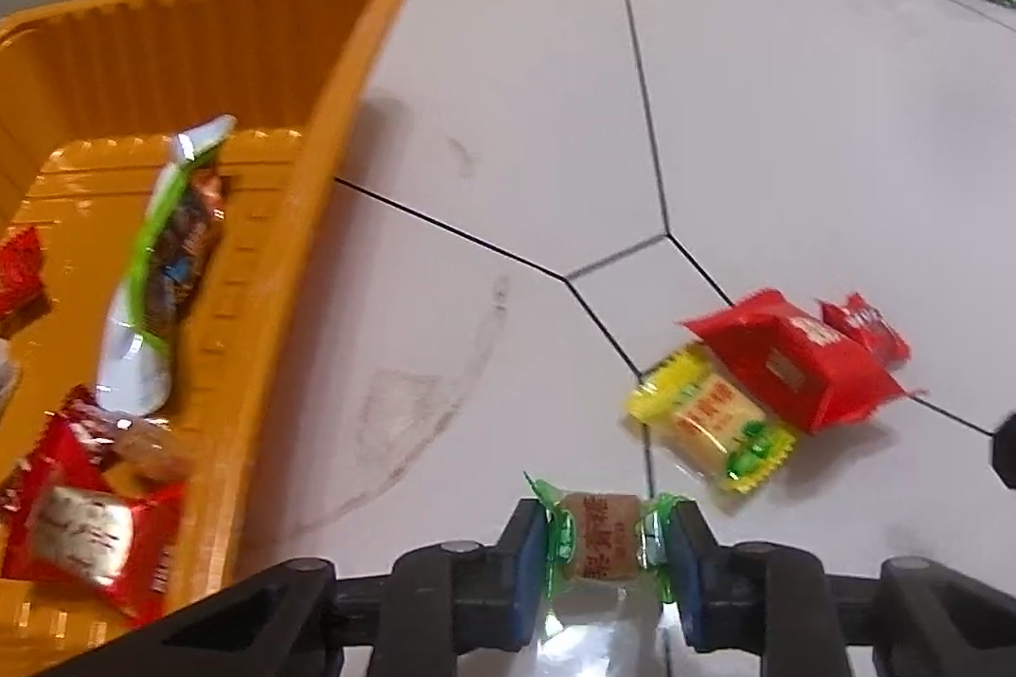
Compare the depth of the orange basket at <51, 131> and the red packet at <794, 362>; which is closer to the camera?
The red packet
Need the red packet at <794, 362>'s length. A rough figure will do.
5 centimetres
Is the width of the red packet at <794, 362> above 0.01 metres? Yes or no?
Yes
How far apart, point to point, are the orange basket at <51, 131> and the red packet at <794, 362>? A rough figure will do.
34 centimetres
